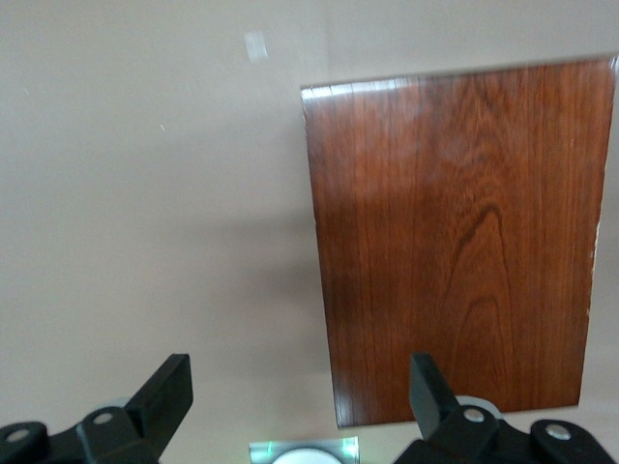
Out of the point at 495,340 and the point at 568,115, which is closer in?
1: the point at 568,115 2: the point at 495,340
Answer: 1
depth check: the point at 19,204 beyond the point at 420,222?
1: Yes 2: No
Answer: 1
Find the distance between the point at 316,181 and the camera.
1: 132.8 inches 2: 27.8 inches 3: 12.7 inches 4: 60.7 inches
Answer: 3
Estimate the true distance between the point at 420,91 and the point at 110,357.
1: 23.8 inches 2: 12.7 inches
Answer: 1
How far from the camera would you say the point at 420,91 is?
1: 12.0 inches 2: 8.4 inches 3: 17.0 inches
Answer: 1
Tell me the distance from the viewpoint to the point at 110,357.
1: 23.9 inches 2: 52.4 inches 3: 115.1 inches 4: 252.5 inches
Answer: 1
